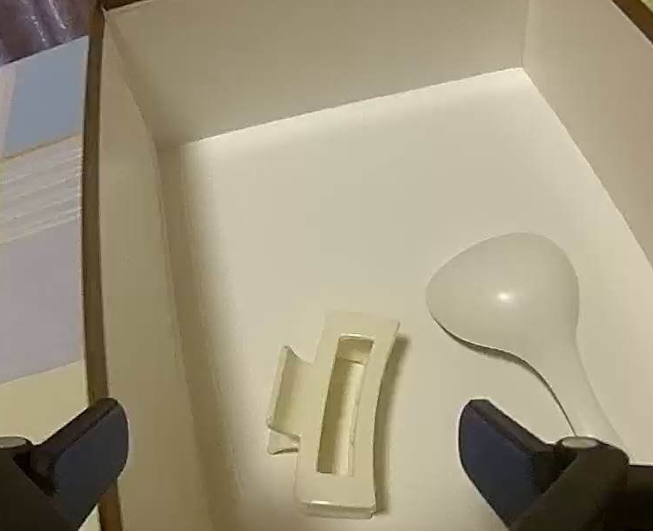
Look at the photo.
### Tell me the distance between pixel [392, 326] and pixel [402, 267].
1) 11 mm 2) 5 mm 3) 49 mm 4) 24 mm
3

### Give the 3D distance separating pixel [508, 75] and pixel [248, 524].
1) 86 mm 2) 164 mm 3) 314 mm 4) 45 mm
3

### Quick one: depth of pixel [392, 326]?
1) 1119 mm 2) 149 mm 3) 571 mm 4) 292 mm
4

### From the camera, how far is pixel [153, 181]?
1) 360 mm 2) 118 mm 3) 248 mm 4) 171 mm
1

